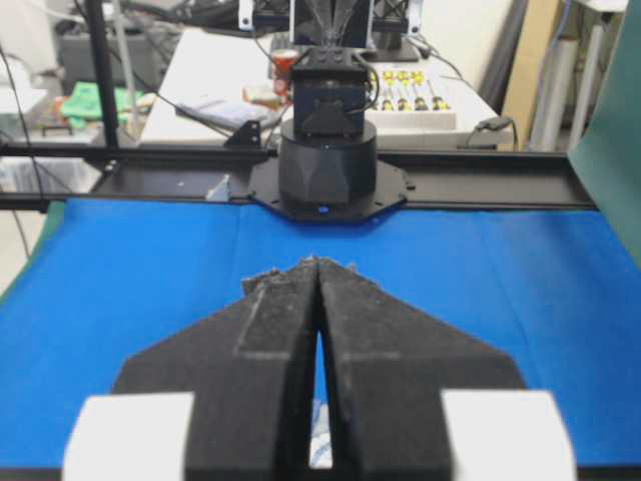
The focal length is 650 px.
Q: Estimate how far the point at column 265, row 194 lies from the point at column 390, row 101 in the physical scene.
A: 18.4 in
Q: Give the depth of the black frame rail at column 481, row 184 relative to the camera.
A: 32.4 in
